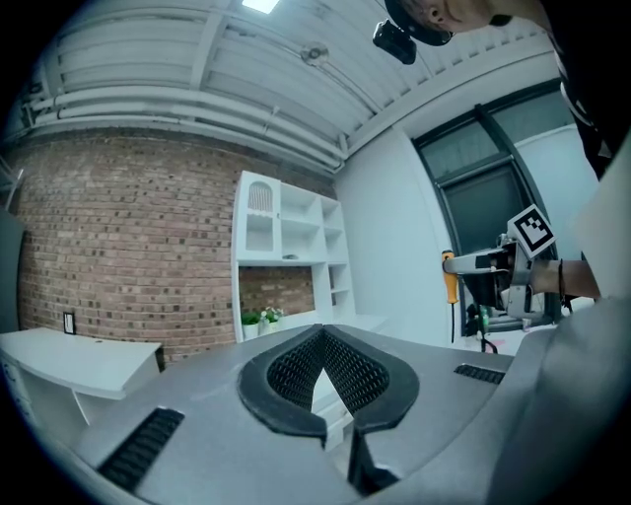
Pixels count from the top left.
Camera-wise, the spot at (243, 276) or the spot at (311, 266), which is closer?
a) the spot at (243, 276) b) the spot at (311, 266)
a
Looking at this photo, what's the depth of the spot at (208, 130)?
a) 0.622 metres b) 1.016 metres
b
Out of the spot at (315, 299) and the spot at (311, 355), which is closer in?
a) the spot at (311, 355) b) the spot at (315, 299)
a
